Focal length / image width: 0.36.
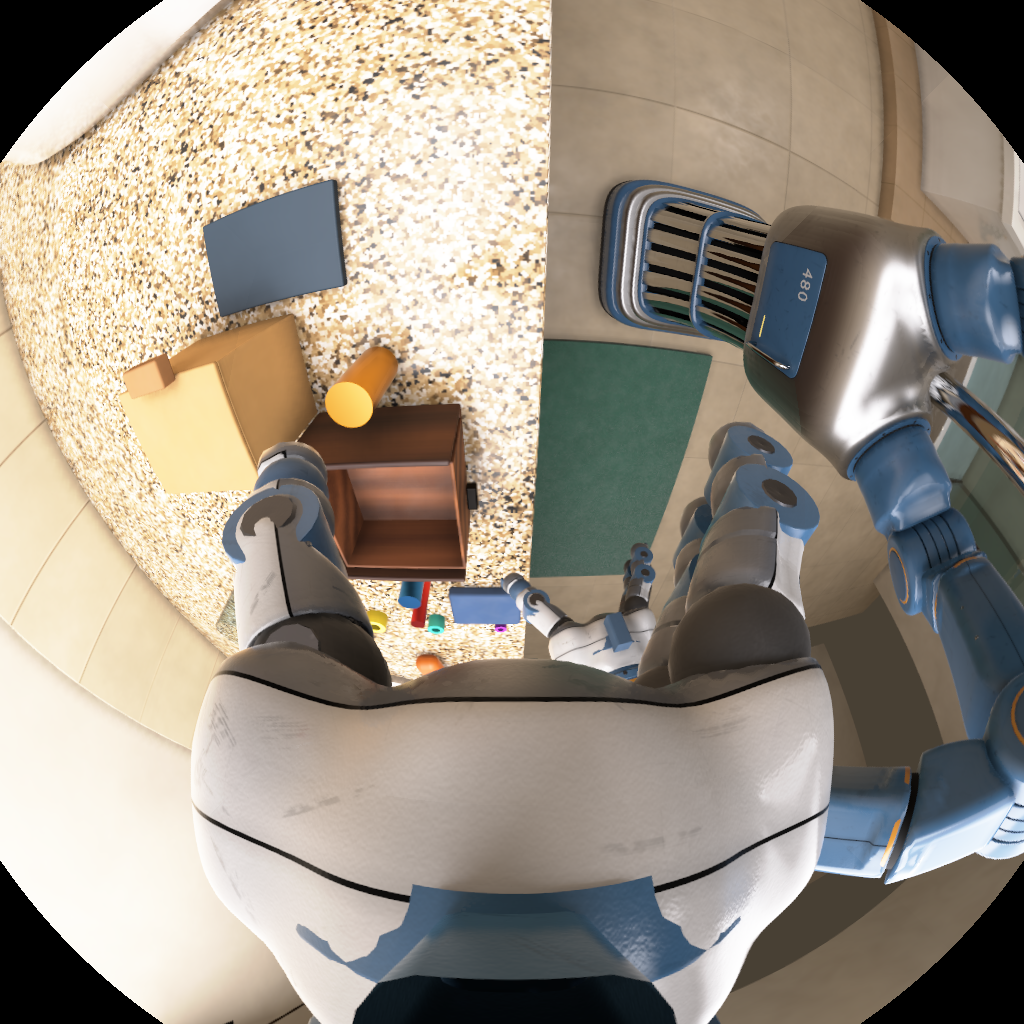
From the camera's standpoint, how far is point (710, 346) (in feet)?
3.735

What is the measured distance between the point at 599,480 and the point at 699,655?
1.532 metres

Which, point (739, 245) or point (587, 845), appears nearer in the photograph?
point (587, 845)

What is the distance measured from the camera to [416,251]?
225 millimetres

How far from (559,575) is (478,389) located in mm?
1747

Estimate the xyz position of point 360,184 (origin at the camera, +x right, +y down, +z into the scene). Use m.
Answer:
(-0.111, -0.239, 0.182)

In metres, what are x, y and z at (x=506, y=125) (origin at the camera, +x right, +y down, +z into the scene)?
(-0.004, -0.267, 0.159)

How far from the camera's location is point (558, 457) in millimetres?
1451

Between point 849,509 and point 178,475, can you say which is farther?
point 849,509

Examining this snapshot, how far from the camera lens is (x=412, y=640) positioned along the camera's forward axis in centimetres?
61.8

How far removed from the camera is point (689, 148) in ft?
2.153

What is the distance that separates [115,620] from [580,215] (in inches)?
60.61

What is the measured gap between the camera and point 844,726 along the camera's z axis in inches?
99.63

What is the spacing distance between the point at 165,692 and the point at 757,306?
4.462 ft

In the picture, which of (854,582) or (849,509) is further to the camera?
(854,582)

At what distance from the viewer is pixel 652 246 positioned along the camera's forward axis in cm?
74.5

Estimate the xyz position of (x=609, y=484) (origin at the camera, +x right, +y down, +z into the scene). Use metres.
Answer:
(0.415, -0.117, 1.549)

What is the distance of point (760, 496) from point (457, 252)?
26.5 cm

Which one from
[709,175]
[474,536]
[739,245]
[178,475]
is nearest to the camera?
[178,475]

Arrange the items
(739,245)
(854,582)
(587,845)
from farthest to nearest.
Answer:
(854,582) → (739,245) → (587,845)

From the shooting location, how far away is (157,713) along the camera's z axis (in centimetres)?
46.1

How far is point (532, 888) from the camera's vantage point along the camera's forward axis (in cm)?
1.9

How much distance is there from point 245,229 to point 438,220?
0.161m
